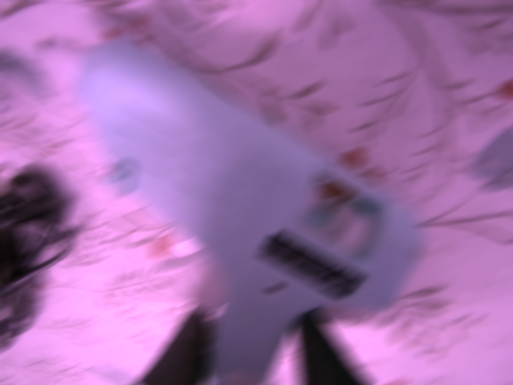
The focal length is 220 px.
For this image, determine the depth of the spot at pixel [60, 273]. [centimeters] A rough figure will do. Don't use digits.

Eleven centimetres

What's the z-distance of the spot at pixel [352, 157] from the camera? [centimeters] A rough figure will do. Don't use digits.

Seven centimetres

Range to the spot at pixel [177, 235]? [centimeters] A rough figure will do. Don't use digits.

Nine centimetres

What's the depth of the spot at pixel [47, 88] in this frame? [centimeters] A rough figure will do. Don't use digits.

Eight centimetres

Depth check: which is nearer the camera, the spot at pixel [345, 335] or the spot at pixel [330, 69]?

The spot at pixel [330, 69]

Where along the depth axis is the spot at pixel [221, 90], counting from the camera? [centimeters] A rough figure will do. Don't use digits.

Seven centimetres

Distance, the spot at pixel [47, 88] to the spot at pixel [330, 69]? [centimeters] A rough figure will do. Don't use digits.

Ten centimetres

